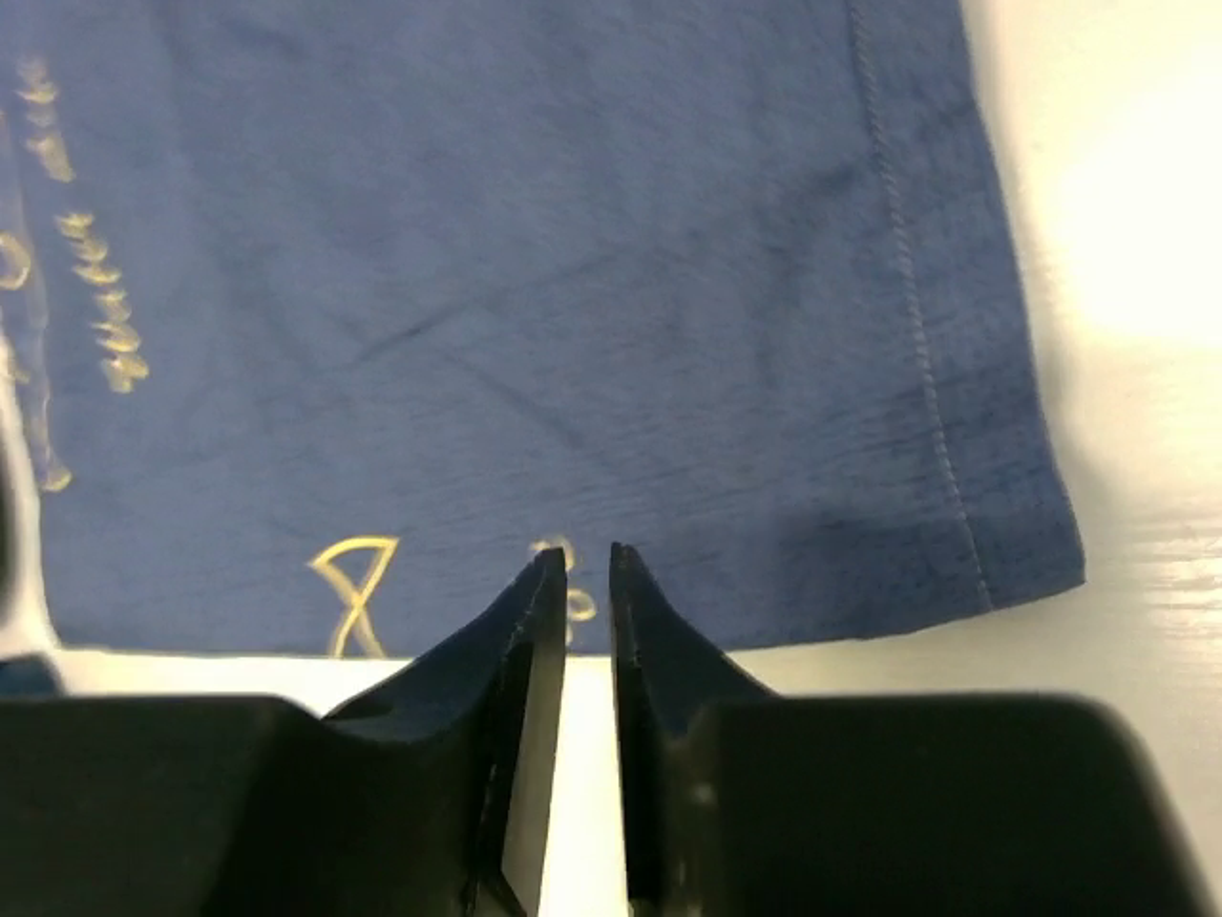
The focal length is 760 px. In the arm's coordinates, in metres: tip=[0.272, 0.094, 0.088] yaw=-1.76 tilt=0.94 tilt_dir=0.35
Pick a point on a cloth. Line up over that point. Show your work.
Cloth: at (392, 297)
Going straight down, the gripper lands at: (724, 516)
Error right in the image ≈ -0.121 m
Error up in the image ≈ 0.065 m
Image right, in the arm's axes = (cos(yaw), sin(yaw)) = (cos(-1.76), sin(-1.76)) = (-0.188, -0.982)
Image up, in the arm's axes = (-sin(yaw), cos(yaw)) = (0.982, -0.188)
Move = error right × image right + error up × image up = -0.121 × (-0.188, -0.982) + 0.065 × (0.982, -0.188) = (0.087, 0.107) m
Goal = tip + move = (0.272, 0.094) + (0.087, 0.107) = (0.359, 0.201) m
Distance to move = √(0.087² + 0.107²) = 0.138 m
Lined up before moving (within 0.02 m)? 0.138 ≥ 0.02, so no
